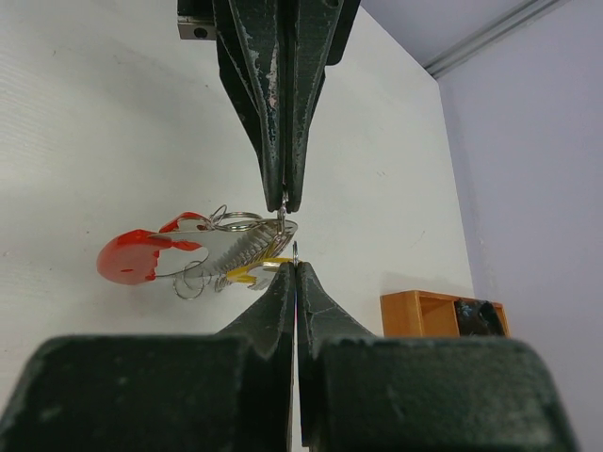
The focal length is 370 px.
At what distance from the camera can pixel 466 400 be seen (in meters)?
0.03

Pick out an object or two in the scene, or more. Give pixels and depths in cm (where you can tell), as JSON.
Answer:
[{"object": "red cap", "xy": [126, 259]}, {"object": "yellow cap", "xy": [247, 274], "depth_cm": 16.7}, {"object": "ring", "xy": [236, 220]}]

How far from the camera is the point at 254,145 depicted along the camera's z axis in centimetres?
16.6

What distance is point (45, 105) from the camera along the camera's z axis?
0.795 feet

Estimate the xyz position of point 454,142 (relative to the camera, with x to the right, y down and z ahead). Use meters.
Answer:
(0.311, -0.172, 0.743)

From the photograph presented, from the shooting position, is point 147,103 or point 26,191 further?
point 147,103

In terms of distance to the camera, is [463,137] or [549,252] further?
[463,137]

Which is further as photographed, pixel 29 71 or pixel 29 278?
pixel 29 71

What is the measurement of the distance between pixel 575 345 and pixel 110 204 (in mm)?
610

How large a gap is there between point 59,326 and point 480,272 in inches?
24.40

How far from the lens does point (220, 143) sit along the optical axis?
335 mm

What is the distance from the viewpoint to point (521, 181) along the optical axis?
62.8cm

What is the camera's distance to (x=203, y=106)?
1.095ft

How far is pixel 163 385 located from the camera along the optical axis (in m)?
0.03

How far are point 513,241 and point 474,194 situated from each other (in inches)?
4.62

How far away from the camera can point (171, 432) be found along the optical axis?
2.9cm

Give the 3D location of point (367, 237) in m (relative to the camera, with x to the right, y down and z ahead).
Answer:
(0.082, 0.013, 0.454)

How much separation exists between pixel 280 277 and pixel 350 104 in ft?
1.45
